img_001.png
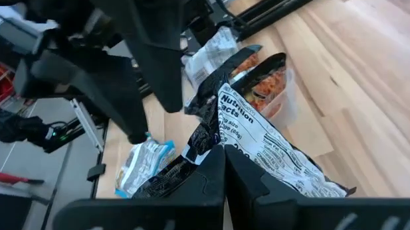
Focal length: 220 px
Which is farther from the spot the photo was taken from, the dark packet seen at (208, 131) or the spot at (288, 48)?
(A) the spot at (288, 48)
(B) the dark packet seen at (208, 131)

A

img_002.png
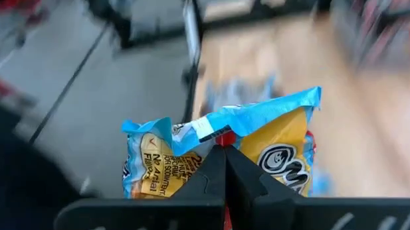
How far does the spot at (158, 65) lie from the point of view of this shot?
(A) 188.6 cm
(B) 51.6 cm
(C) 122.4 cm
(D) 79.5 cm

A

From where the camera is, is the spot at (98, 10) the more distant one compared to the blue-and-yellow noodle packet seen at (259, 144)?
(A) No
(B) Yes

B

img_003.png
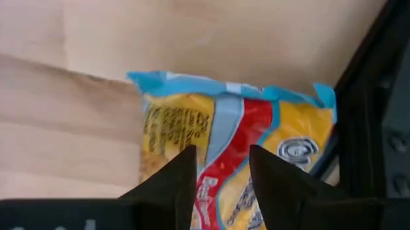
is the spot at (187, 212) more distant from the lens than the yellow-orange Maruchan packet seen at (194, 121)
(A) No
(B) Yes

A

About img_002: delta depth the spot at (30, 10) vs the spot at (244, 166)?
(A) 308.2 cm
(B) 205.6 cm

A

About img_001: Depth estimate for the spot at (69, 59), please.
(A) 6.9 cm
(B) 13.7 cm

B

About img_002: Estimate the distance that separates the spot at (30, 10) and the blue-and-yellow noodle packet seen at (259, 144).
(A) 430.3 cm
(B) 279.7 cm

A

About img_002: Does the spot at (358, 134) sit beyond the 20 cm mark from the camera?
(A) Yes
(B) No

A

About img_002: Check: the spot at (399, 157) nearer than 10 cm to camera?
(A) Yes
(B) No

B

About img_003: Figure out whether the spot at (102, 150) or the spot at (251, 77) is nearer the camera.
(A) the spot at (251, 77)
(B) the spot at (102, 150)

A

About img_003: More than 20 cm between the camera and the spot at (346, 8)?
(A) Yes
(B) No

B

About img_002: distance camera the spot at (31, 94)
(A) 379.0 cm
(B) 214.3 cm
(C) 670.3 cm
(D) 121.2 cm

B

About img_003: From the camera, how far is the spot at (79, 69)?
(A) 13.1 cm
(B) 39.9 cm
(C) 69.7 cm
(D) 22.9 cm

A

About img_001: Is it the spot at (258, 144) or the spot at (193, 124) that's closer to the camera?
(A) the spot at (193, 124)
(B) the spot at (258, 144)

B

